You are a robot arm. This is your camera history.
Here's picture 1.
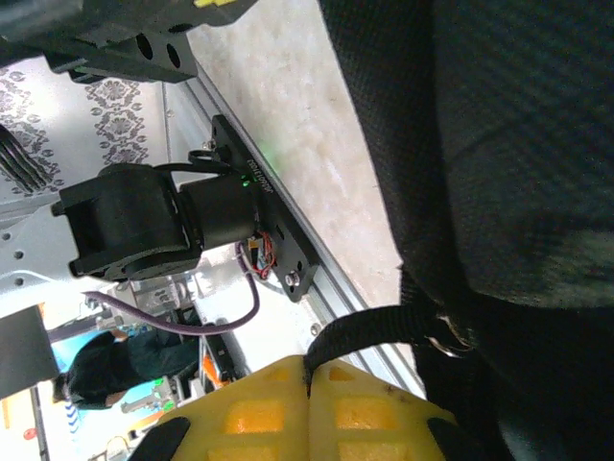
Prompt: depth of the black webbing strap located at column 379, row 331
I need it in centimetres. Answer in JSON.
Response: {"value_cm": 7.8}

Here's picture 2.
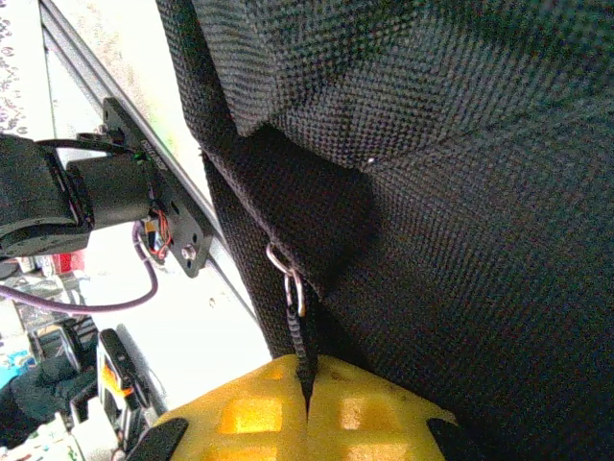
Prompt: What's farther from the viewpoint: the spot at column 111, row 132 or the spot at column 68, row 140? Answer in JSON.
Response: {"value": "spot at column 111, row 132"}

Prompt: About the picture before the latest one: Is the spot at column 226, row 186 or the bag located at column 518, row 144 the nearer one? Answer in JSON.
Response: {"value": "bag located at column 518, row 144"}

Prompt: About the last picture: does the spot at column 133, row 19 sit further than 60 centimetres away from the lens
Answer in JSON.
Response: {"value": false}

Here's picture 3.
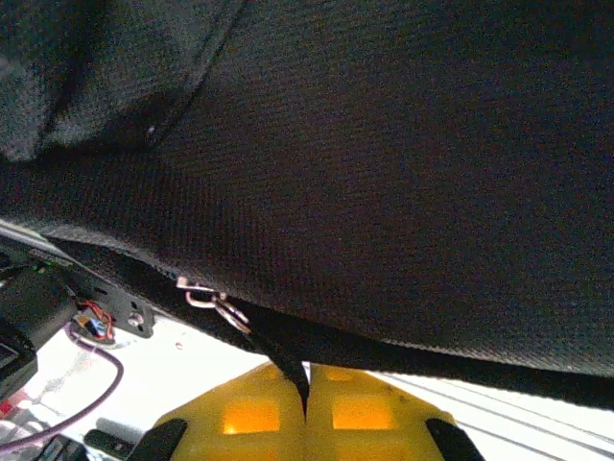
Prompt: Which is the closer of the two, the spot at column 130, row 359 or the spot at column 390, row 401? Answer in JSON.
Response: {"value": "spot at column 390, row 401"}

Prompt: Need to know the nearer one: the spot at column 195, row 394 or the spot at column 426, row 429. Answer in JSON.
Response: {"value": "spot at column 426, row 429"}

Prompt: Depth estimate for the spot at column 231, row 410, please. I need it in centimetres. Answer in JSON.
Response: {"value_cm": 7.0}

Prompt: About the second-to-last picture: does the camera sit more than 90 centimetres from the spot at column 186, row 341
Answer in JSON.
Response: {"value": false}

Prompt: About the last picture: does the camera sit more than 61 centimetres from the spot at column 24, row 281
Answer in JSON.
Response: {"value": false}

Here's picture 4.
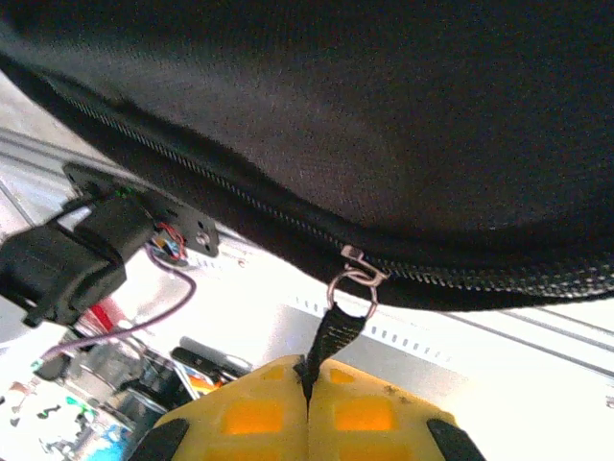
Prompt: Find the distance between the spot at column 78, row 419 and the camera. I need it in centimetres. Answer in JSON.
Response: {"value_cm": 279.5}

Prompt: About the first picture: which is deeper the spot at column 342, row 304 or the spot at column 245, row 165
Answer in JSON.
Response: {"value": "spot at column 245, row 165"}

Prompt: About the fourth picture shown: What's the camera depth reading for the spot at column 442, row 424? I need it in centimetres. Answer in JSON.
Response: {"value_cm": 6.1}

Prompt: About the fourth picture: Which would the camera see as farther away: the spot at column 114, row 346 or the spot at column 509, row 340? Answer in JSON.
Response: {"value": "spot at column 114, row 346"}

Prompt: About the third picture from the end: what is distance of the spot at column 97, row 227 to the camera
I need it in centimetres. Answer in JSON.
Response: {"value_cm": 32.1}

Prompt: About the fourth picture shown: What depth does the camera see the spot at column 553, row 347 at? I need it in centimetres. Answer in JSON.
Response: {"value_cm": 29.0}

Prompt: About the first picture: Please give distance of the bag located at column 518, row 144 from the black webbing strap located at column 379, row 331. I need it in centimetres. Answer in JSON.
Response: {"value_cm": 4.6}

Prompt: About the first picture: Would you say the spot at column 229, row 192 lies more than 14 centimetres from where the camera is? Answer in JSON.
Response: {"value": true}

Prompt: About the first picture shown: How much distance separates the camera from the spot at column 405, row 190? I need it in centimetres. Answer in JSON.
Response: {"value_cm": 6.1}

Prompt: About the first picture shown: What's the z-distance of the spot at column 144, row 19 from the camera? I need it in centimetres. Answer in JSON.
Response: {"value_cm": 6.5}

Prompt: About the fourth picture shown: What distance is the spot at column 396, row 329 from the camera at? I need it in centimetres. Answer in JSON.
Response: {"value_cm": 37.2}

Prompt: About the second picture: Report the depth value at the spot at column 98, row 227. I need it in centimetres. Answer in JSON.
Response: {"value_cm": 32.3}

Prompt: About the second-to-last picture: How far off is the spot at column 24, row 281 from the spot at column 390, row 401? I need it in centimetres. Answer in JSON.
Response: {"value_cm": 37.6}

